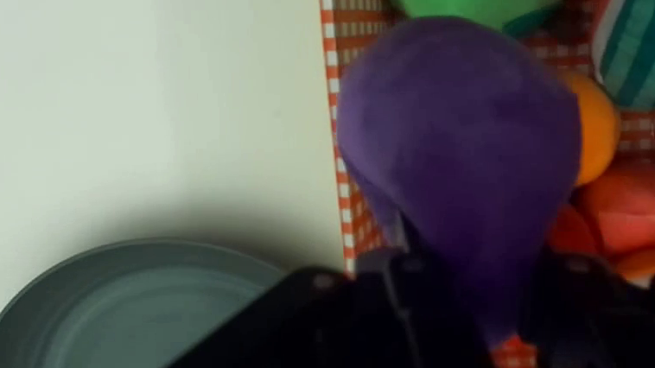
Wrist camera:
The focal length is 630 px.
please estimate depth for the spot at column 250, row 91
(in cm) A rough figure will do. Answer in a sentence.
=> The spot at column 250, row 91 sits 35cm from the camera.
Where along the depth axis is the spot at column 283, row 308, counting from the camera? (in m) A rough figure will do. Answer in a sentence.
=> Looking through the camera, the spot at column 283, row 308 is about 0.11m away.
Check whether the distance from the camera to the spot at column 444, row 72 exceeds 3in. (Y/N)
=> Y.
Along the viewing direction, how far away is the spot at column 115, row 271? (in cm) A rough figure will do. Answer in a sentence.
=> From where the picture was taken, the spot at column 115, row 271 is about 37cm away.
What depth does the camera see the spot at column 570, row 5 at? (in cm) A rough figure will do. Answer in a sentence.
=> Looking through the camera, the spot at column 570, row 5 is about 32cm away.
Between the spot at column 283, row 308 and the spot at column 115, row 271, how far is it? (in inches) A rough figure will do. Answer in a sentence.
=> The distance of the spot at column 115, row 271 from the spot at column 283, row 308 is about 11in.
